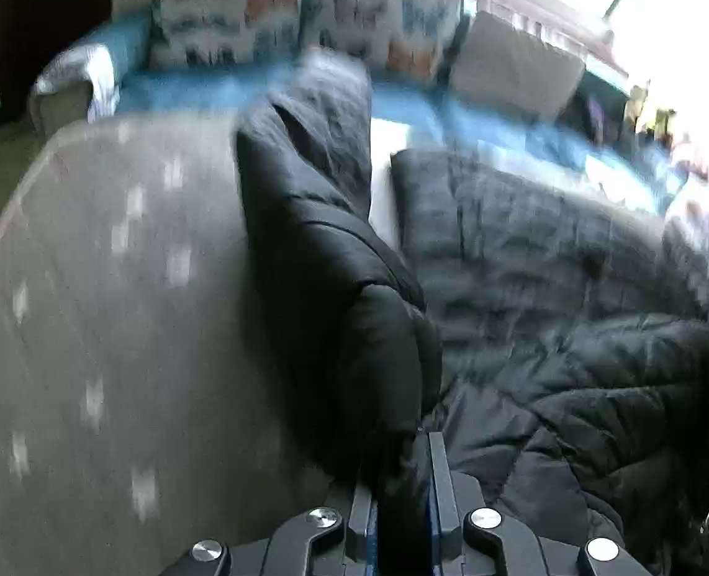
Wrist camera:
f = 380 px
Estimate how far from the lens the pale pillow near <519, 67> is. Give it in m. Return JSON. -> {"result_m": 1.530}
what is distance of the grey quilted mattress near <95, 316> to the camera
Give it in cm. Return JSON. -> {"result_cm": 26.1}
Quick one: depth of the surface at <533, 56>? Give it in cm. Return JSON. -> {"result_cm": 149.1}
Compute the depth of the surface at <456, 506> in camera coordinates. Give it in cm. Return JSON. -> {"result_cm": 7.2}
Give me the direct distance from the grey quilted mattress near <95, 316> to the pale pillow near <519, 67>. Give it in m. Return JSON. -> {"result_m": 1.975}
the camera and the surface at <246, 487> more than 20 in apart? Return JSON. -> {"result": false}
